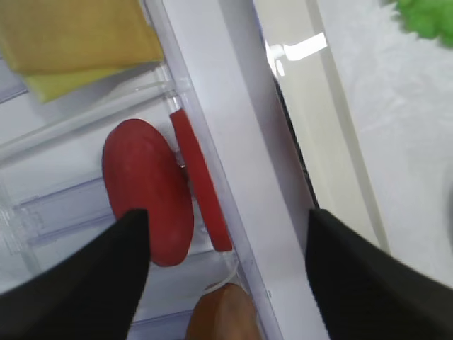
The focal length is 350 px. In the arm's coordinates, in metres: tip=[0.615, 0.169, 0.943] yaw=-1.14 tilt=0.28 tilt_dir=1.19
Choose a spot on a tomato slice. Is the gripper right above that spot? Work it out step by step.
Tomato slice: pixel (144, 176)
Where the gripper would land: (259, 168)
Offset right in the picture ≈ -0.055 m
Offset up in the picture ≈ 0.005 m, ignoring height (the point only appears below the landing spot because of the viewpoint)
Picture right, in the arm's axes = (cos(yaw), sin(yaw)) = (cos(-1.14), sin(-1.14)) = (0.418, -0.909)
Picture up, in the arm's axes = (-sin(yaw), cos(yaw)) = (0.909, 0.418)
Move = offset right × picture right + offset up × picture up = -0.055 × (0.418, -0.909) + 0.005 × (0.909, 0.418) = (-0.018, 0.052) m
Goal = tip + move = (0.615, 0.169) + (-0.018, 0.052) = (0.597, 0.221) m
Distance to move = √((-0.018)² + 0.052²) = 0.055 m
Lined up (within 0.02 m)? 0.055 ≥ 0.02, so no
